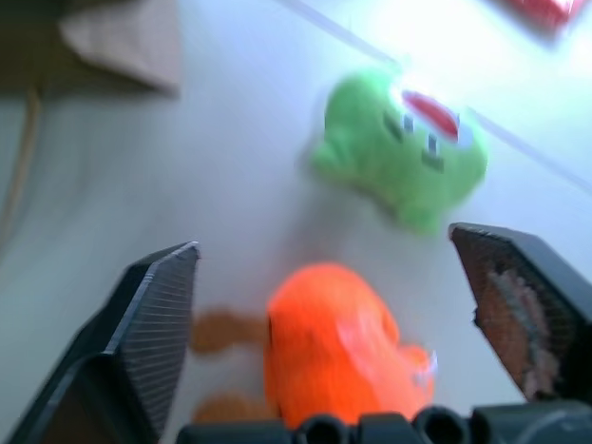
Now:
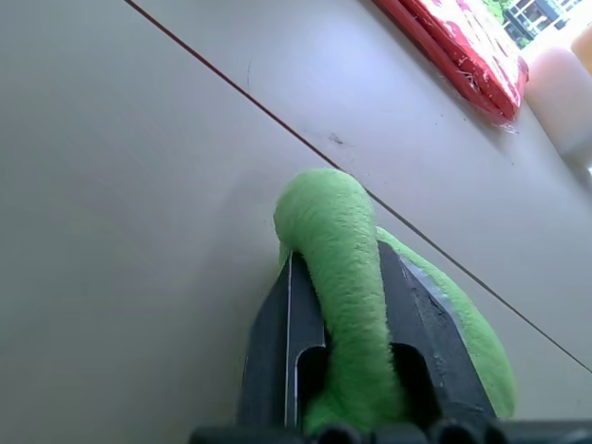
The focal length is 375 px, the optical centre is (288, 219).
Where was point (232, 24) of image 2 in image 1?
[364, 22]
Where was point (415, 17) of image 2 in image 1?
out of view
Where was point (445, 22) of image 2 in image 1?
out of view
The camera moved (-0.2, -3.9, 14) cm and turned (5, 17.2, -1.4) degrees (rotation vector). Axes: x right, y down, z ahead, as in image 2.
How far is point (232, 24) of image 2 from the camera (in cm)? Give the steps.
Same point in image 1: (364, 22)
Lens distortion: small
Without the rotation = (364, 22) rotated by (-5, -17.2, 1.4) degrees = (254, 65)
Parallax in y = 65 - 24 = 41 px
Pixels from centre = 65 - 219 = -154 px
Depth = (focal length * move down - pixels from centre * move ahead) / parallax = (375 * (-3.9) - (-154) * 14) / 41 = (-1462.5 - (-2156)) / 41 = 693.5 / 41 = 16.9 cm
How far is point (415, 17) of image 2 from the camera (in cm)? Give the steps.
Same point in image 1: out of view, so can't triangulate
Depth by eye ~ 28.8 cm
